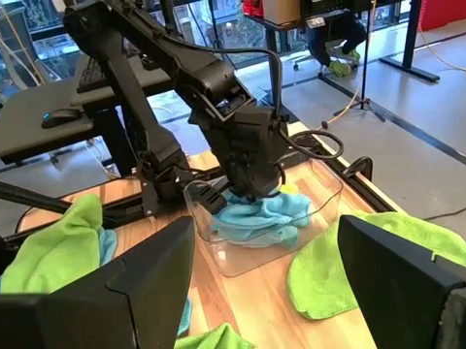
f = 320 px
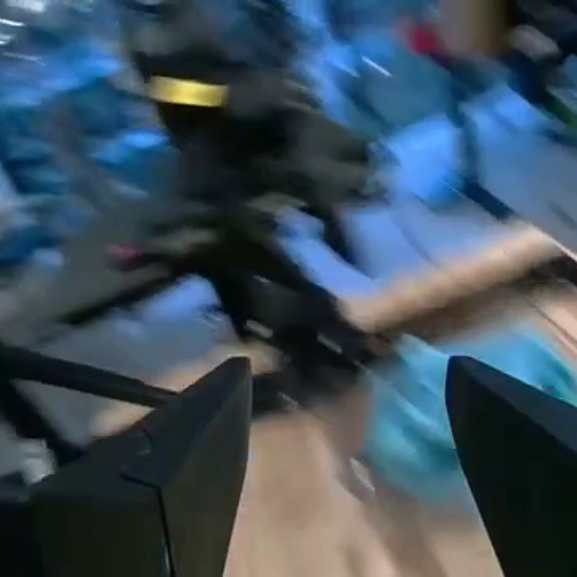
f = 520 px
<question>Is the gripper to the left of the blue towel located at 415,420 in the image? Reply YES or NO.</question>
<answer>YES</answer>
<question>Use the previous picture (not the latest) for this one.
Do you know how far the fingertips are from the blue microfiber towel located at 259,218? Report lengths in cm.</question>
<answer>about 40.5 cm</answer>
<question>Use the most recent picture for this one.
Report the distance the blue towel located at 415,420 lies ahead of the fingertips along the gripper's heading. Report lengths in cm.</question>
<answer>about 31.6 cm</answer>
